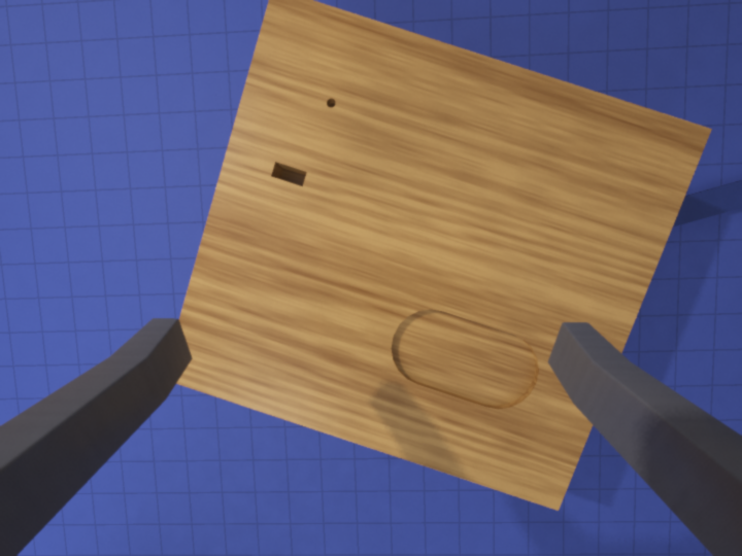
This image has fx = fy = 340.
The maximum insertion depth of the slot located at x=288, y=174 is 0.5 inches.
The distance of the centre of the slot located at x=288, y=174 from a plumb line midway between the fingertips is 2.9 inches.
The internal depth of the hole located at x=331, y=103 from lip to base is 0.2 inches.
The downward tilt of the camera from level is 85°.
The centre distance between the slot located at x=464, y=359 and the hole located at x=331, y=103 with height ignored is 5.2 inches.
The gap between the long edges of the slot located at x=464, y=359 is 1.5 inches.
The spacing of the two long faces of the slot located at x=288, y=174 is 0.3 inches.
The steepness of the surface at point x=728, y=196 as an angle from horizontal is 0°.
